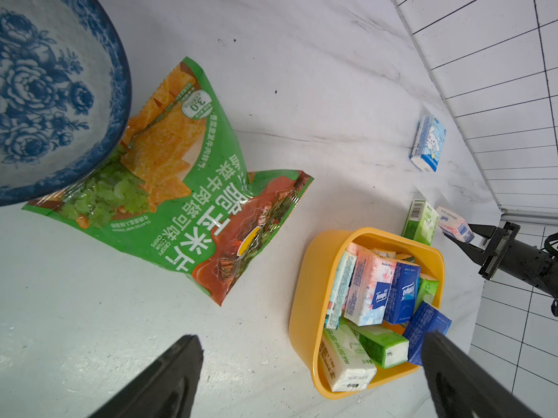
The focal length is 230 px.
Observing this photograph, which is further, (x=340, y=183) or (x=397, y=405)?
(x=397, y=405)

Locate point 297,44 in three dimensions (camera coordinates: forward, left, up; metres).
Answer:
(0.249, -0.021, 0.163)

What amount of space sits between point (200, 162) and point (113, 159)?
0.185ft

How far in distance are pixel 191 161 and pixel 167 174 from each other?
1.6 centimetres

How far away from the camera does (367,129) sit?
314 millimetres

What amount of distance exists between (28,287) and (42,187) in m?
0.08

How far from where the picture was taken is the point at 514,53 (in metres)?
0.32

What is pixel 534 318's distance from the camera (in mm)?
552

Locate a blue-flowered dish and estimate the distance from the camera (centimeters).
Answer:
(30,101), 15.8 centimeters

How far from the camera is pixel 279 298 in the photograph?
0.860 feet

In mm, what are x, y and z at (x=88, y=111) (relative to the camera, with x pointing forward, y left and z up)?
(161, 116, 57)

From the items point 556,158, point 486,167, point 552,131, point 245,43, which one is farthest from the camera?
point 486,167

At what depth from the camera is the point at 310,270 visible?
243mm

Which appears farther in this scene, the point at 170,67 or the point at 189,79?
the point at 170,67

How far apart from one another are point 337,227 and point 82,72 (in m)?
0.26

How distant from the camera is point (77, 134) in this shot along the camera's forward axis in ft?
0.52

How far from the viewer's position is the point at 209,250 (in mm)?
172

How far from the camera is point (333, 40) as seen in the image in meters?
0.27
